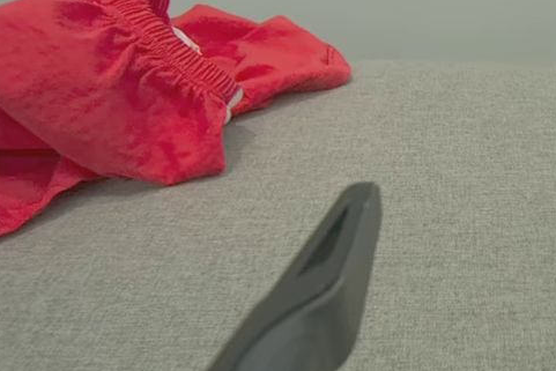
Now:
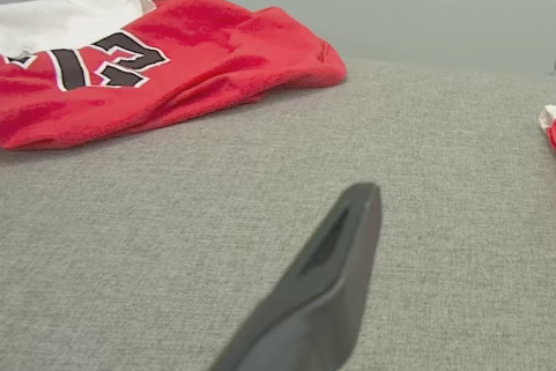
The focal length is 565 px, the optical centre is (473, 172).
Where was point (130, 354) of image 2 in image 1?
[148, 351]
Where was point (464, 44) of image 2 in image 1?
[472, 39]
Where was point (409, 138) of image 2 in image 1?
[413, 130]
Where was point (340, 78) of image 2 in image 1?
[345, 78]
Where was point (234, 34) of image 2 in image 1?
[240, 45]
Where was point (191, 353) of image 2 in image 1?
[206, 347]
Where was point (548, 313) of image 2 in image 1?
[554, 289]
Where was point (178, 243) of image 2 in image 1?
[191, 245]
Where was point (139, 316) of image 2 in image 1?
[156, 315]
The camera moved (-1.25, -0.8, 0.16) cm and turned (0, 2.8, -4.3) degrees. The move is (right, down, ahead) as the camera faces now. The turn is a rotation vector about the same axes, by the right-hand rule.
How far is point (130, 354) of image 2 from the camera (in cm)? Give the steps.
In image 1: (148, 351)
Lens distortion: small
With the camera's turn undone = (148, 351) rotated by (0, -2.8, 4.3) degrees = (97, 330)
Disparity in x = 97 - 130 = -33 px
Pixels from centre = 97 - 473 = -376 px
Depth = (focal length · move right - pixels from centre · move ahead) / disparity = (565 · (-1.25) - (-376) · 0.16) / (-33) = (-706.25 - (-60.16)) / (-33) = -646.09 / (-33) = 19.6 cm
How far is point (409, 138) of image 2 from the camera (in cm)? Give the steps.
In image 1: (413, 130)
Lens distortion: small
With the camera's turn undone = (413, 130) rotated by (0, -2.8, 4.3) degrees = (388, 124)
Disparity in x = 388 - 409 = -21 px
Pixels from centre = 388 - 473 = -85 px
Depth = (focal length · move right - pixels from centre · move ahead) / disparity = (565 · (-1.25) - (-85) · 0.16) / (-21) = (-706.25 - (-13.6)) / (-21) = -692.65 / (-21) = 33.0 cm
